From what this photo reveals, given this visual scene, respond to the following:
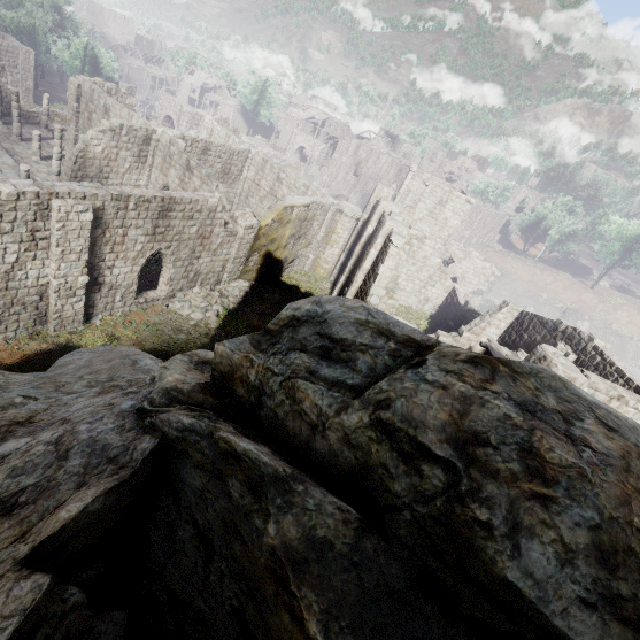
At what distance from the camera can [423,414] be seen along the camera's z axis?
1978 mm

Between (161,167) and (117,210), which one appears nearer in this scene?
(117,210)

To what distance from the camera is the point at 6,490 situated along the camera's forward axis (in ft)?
6.92

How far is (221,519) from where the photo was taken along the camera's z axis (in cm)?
229

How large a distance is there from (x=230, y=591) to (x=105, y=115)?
3383 cm

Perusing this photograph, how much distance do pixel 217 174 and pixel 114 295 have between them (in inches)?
677

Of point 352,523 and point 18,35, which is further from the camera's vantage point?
point 18,35

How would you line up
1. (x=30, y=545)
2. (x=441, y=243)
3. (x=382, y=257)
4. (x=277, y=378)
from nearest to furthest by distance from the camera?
(x=30, y=545)
(x=277, y=378)
(x=382, y=257)
(x=441, y=243)

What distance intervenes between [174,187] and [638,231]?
65.4 m

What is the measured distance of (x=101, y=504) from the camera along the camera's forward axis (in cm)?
207

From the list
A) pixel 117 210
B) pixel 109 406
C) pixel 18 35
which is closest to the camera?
pixel 109 406

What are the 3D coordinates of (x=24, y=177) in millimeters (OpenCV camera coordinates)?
(-18898, -9133, 22549)

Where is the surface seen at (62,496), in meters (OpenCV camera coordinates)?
(-1.50, 1.03, 2.10)

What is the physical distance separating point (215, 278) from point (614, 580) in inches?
904

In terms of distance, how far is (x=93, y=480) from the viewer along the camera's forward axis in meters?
2.21

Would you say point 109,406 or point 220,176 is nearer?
point 109,406

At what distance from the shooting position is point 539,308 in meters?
57.0

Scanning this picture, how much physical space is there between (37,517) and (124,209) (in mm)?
15997

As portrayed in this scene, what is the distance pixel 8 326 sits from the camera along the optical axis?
14437mm

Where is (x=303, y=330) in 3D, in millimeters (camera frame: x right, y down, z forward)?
(-121, 72, 2683)

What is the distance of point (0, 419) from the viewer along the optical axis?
2659mm

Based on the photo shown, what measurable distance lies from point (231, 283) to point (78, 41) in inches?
1816

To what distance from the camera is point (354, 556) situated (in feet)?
6.36
